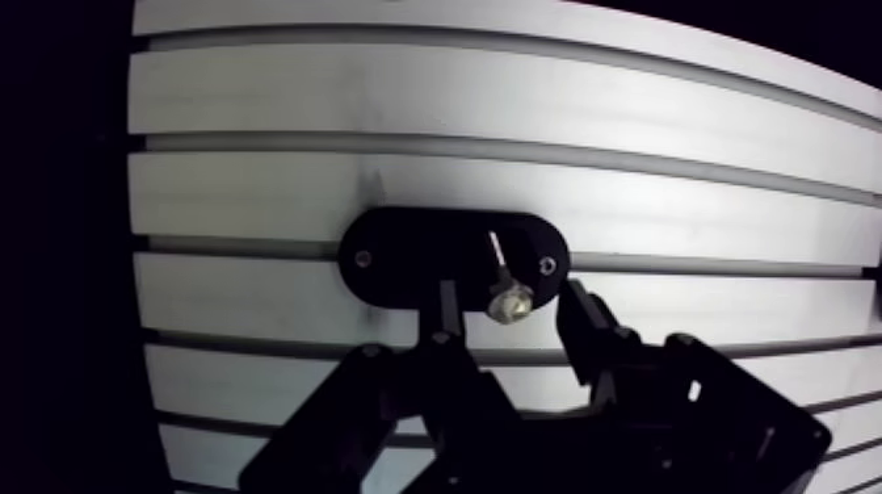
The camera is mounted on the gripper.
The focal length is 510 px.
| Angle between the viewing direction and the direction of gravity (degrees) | 12 |
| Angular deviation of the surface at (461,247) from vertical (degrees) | 76 |
